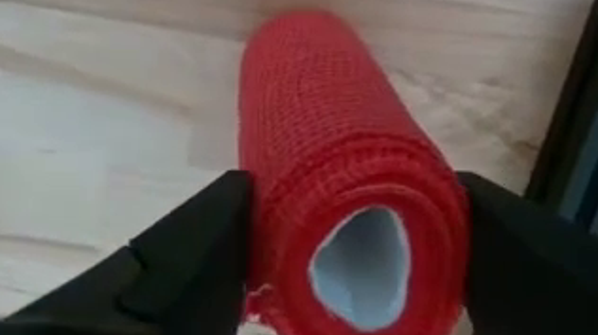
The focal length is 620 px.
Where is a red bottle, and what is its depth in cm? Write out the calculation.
Position in the image: (347, 182)
Opposite edges: (254, 197), (462, 186)
Apparent span = √((462 - 254)² + (197 - 186)²) = 208 px
Actual span ≈ 3.2 cm
Depth = focal length · actual span / apparent span = 620 · 3.2 / 208 = 9.5 cm
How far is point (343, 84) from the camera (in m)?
0.12
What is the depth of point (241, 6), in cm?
17.4
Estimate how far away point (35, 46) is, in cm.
17.4
